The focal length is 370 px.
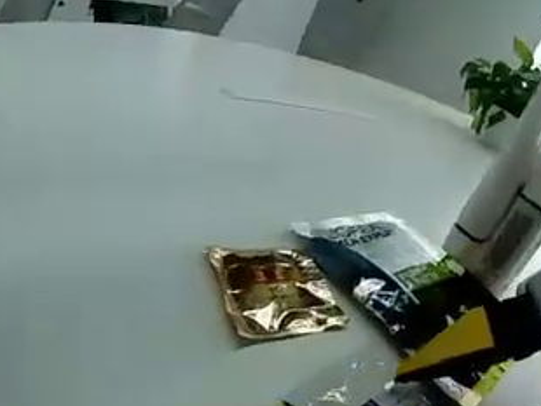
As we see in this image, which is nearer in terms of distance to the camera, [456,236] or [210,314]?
[210,314]

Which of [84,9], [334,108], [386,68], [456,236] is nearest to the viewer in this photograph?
[456,236]

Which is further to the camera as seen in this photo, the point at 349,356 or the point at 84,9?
the point at 84,9

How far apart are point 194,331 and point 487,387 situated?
0.515ft

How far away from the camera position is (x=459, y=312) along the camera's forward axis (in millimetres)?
206

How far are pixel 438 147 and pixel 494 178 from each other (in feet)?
1.433

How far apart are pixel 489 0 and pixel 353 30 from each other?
1319mm

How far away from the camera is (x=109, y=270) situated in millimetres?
167

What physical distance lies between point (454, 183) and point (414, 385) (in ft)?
1.232

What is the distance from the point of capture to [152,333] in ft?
0.474

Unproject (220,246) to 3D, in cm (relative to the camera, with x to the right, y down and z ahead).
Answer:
(-2.8, 2.4, 20.7)

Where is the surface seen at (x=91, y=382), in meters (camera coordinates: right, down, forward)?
(-0.071, 0.063, 0.116)

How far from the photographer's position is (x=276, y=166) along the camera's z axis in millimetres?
320

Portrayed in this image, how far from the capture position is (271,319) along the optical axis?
0.169 metres

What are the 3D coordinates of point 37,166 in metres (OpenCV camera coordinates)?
(-0.165, -0.030, 0.221)

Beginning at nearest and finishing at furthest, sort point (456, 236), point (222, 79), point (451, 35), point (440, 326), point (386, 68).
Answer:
point (440, 326) → point (456, 236) → point (222, 79) → point (451, 35) → point (386, 68)

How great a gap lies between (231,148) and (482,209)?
214mm

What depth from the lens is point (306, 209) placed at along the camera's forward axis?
27.0cm

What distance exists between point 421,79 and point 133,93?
2771 millimetres

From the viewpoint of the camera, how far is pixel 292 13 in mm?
2738

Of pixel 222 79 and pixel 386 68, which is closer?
pixel 222 79

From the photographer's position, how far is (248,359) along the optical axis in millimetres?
146

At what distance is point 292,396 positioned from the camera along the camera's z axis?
5.31 inches
